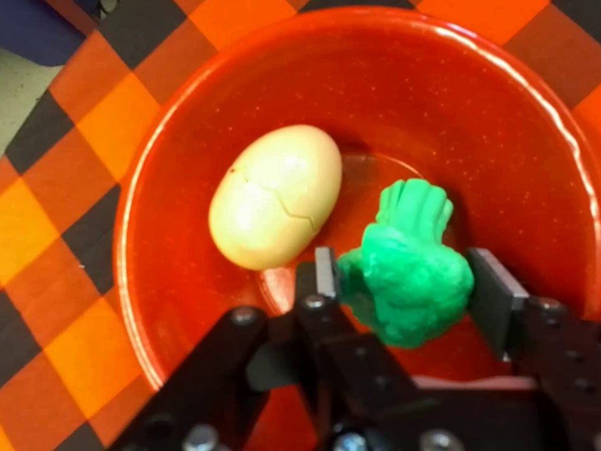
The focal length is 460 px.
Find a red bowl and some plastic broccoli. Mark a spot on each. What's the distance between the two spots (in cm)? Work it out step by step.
Red bowl: pixel (377, 56), depth ≈ 15.8 cm
Plastic broccoli: pixel (414, 282), depth ≈ 14.5 cm
Offset in the image plane ≈ 7.7 cm
Depth offset = 15.8 − 14.5 = 1.3 cm
Distance = √(offset in the image plane² + depth offset²) = √(7.7² + 1.3²) = 7.8 cm
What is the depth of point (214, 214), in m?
0.174
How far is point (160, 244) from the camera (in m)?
0.175
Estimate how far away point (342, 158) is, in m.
0.201
